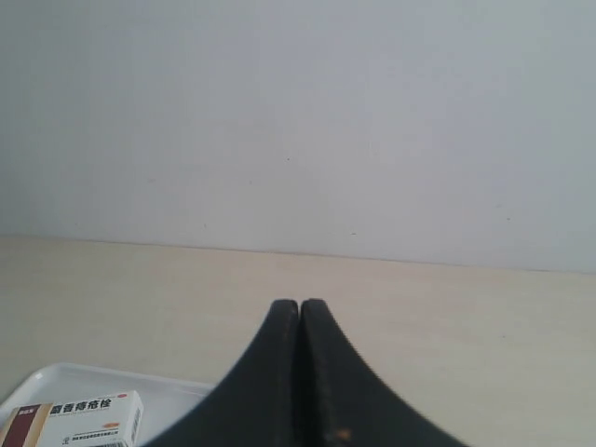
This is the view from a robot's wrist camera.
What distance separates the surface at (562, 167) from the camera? approximately 53.5 centimetres
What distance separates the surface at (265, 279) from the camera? approximately 65.2 centimetres
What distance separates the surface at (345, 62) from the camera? approximately 53.0 centimetres
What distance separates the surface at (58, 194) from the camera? approximately 75.4 centimetres
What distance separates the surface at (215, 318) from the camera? approximately 59.3 centimetres
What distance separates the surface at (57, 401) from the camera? approximately 51.0 centimetres
